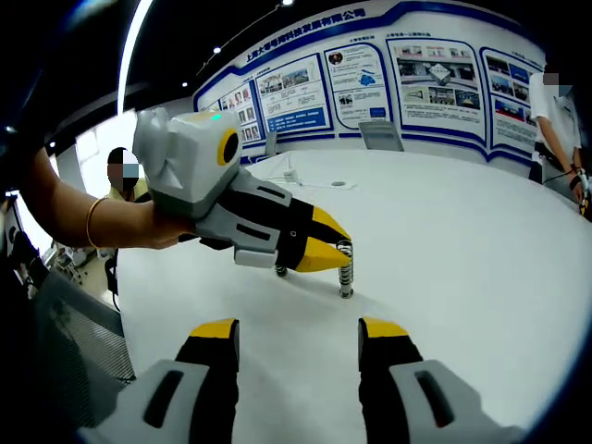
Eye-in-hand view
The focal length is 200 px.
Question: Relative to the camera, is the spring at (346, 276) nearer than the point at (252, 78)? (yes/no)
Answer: Yes

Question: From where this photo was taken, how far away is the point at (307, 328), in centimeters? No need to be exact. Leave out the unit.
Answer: 18

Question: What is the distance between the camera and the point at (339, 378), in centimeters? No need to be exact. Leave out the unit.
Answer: 13

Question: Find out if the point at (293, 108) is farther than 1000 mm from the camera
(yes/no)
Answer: Yes

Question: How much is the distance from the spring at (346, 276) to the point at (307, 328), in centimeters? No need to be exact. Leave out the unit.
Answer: 7

